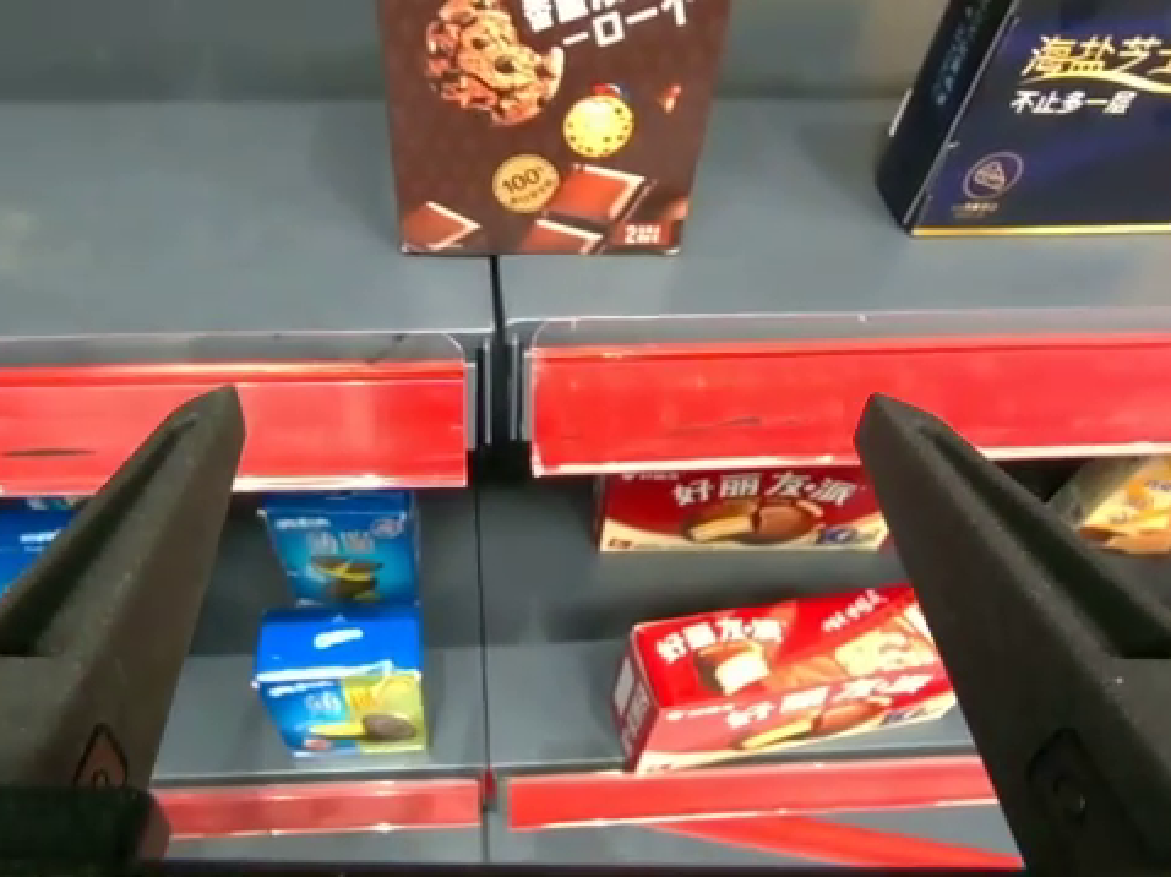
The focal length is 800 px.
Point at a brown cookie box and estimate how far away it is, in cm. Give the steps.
Position in the image: (540, 123)
Edge pixels: (390, 127), (706, 127)
Size in pixels = 706 - 390 = 316 px
True size ≈ 8.4 cm
Distance from the camera = focal length × true size / size in pixels = 800 × 8.4 / 316 = 21.3 cm
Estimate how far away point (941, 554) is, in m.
0.101
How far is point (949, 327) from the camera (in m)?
0.231
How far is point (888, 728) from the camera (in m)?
0.520
